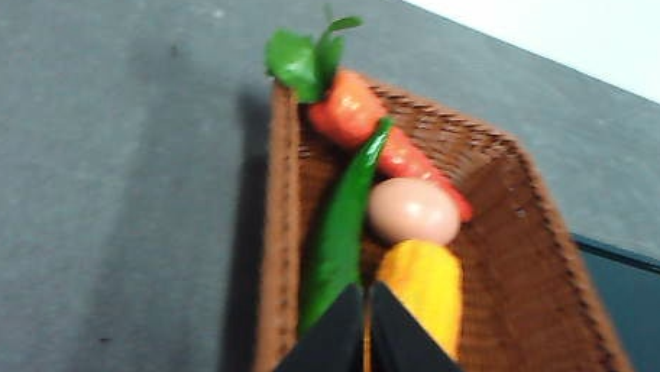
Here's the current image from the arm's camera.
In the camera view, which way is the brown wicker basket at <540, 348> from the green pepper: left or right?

Right

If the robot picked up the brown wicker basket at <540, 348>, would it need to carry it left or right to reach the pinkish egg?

Left

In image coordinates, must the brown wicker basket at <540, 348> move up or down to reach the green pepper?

Up

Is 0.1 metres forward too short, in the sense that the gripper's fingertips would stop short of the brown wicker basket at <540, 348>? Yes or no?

Yes

